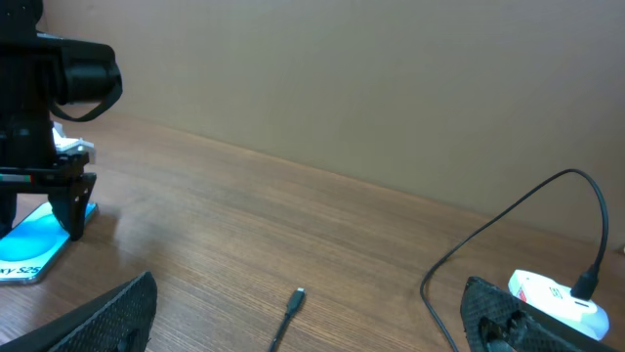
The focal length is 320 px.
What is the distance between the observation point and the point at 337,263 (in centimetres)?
40.0

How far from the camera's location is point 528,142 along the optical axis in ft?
1.695

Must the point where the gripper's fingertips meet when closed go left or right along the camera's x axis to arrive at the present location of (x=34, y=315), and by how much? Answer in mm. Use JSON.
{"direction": "left", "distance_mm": 246}

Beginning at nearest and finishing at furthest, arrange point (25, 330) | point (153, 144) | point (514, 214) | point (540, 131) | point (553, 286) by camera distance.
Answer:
point (25, 330), point (553, 286), point (540, 131), point (514, 214), point (153, 144)

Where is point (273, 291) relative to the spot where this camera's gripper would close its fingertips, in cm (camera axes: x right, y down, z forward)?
(-3.8, 9.1, 24.8)

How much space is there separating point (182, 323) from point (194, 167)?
13.92 inches

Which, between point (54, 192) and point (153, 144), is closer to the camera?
point (54, 192)

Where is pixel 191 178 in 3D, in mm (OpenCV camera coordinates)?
(-208, 6, 559)

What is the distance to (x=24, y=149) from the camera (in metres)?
0.305

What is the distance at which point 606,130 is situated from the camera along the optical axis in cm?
47.4

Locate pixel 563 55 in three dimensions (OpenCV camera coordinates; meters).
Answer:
(0.374, -0.176, 0.461)

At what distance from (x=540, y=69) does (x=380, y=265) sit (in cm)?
38.6

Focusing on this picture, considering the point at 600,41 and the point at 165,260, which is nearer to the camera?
the point at 165,260

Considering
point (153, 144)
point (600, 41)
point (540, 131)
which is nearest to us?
point (600, 41)

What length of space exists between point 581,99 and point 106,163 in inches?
30.96

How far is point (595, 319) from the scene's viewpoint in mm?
291

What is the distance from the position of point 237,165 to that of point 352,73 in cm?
28.1

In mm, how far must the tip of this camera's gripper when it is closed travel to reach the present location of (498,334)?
50

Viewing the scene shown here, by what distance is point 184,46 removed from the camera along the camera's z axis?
0.692 m

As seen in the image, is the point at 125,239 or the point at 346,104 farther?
the point at 346,104

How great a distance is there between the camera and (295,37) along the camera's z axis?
59.6 cm

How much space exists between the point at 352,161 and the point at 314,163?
8.1cm

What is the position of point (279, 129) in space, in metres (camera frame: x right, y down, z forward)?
(-0.064, -0.097, 0.678)

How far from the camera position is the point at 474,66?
0.507 m

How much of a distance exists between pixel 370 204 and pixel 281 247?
0.664 feet

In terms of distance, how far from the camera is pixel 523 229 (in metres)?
0.542

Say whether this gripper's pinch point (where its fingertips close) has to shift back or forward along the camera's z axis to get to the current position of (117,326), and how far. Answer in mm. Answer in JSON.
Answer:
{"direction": "back", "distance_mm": 19}
